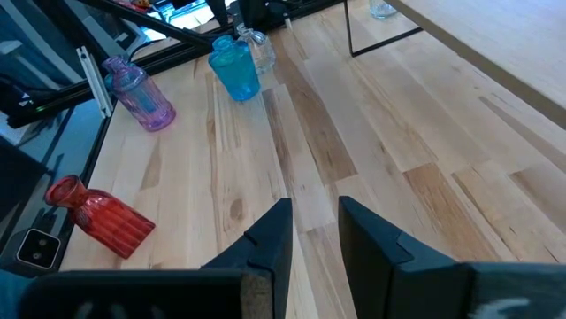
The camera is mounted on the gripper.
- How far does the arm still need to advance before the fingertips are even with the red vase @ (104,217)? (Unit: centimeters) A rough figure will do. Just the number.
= 18
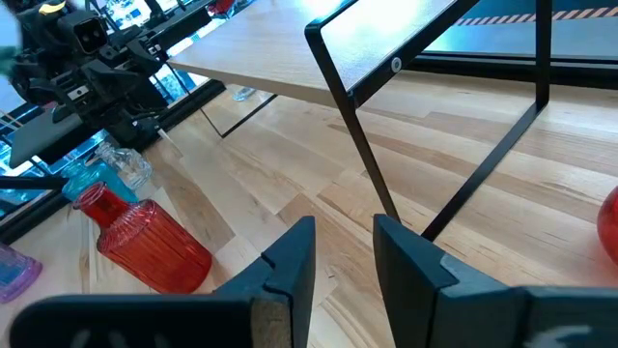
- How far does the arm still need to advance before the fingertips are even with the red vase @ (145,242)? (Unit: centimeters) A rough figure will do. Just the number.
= 14
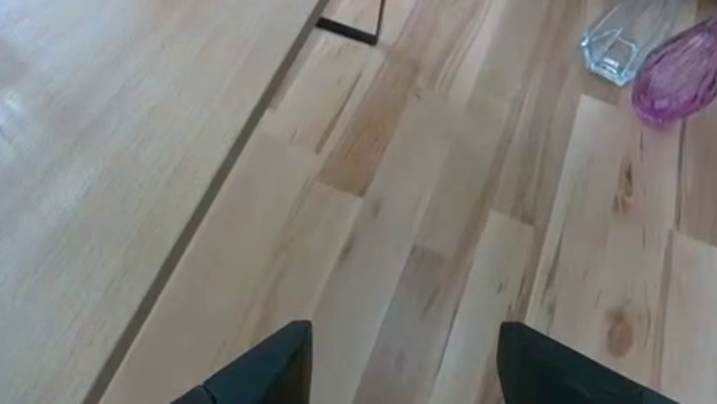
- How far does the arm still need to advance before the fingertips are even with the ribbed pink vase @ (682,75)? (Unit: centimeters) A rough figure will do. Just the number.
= 32
